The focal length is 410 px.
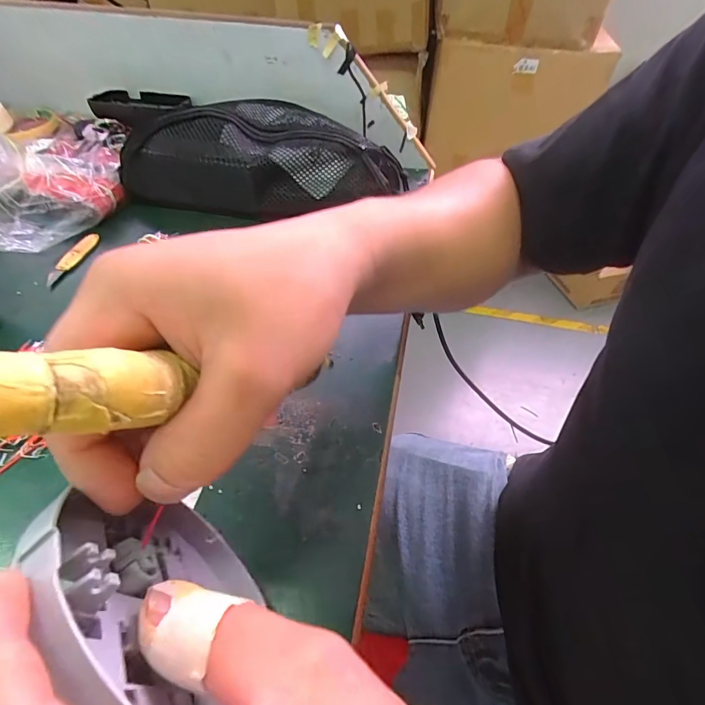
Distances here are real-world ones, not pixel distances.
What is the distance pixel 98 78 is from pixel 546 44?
1.048 metres

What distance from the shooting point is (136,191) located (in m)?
0.425

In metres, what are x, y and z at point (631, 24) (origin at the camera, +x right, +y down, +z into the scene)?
(0.696, -0.819, 1.023)

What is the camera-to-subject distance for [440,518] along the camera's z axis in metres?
0.386

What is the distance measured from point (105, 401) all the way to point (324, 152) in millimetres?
366

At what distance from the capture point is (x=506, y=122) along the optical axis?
1142 millimetres

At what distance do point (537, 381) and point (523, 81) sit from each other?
0.818 m

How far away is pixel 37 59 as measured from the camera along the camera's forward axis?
449 millimetres

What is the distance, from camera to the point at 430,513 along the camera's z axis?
394 millimetres

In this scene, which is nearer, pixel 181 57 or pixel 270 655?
pixel 270 655

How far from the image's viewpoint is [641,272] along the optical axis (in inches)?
9.16

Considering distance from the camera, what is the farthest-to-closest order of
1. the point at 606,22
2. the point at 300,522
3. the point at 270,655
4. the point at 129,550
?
the point at 606,22
the point at 300,522
the point at 129,550
the point at 270,655

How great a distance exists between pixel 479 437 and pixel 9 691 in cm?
117.0

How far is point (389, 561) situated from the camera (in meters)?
0.390

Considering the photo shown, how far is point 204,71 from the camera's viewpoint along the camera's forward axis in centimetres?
45.1

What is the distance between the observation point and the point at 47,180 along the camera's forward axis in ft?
1.251

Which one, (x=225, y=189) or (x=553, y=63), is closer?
(x=225, y=189)

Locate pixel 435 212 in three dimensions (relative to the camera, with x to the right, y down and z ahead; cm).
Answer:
(4.7, -8.0, 23.3)

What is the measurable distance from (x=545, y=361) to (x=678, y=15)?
964mm

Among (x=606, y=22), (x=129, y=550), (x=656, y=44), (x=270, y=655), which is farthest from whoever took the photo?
(x=656, y=44)

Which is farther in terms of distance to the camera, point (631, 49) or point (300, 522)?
point (631, 49)

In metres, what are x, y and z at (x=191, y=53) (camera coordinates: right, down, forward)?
(-0.169, -0.314, 0.429)

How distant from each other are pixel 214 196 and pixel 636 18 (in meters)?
1.240
